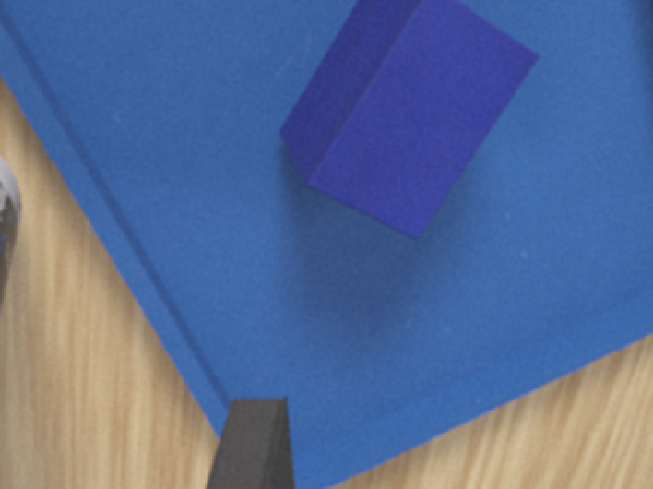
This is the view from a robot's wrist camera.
For a straight-on approach to the block at 403,100, shift the end effector 18 mm to the left and 44 mm up.
Relative to the jaws, the side-to-side position of the point at 652,220 is 80 mm to the right.
